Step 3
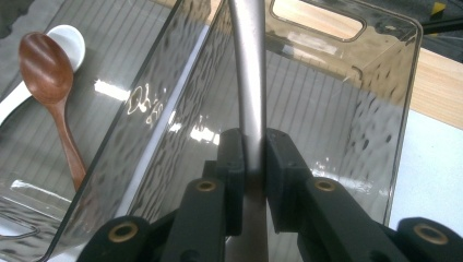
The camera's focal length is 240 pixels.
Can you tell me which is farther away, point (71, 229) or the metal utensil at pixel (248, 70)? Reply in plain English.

Out of point (71, 229) and the metal utensil at pixel (248, 70), the one further from the camera is point (71, 229).

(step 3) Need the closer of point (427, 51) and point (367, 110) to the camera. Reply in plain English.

Weighing point (427, 51) against point (367, 110) for camera distance, the nearer is point (367, 110).

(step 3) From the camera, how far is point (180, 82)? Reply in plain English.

The z-distance from the camera to point (180, 82) is 9.4 inches.

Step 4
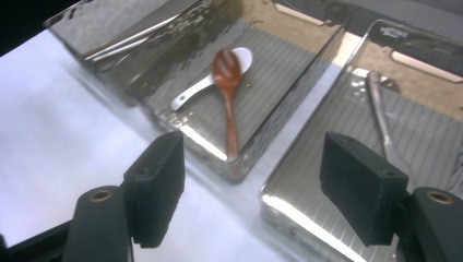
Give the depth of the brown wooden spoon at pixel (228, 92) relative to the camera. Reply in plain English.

The range from the camera to the brown wooden spoon at pixel (228, 92) is 12.2 inches.

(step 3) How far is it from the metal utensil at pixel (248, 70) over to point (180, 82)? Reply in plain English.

As the crow flies, the metal utensil at pixel (248, 70) to point (180, 82) is 6.6 inches.

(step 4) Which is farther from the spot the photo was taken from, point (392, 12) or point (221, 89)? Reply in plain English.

Of point (392, 12) and point (221, 89), the more remote from the camera is point (392, 12).

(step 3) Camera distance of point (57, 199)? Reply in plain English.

Relative to the camera, point (57, 199) sits at a depth of 8.3 inches.

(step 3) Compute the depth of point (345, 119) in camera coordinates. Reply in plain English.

The camera is separated from point (345, 119) by 9.5 inches.

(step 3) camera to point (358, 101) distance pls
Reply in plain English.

The distance between the camera and point (358, 101) comes out to 9.5 inches.

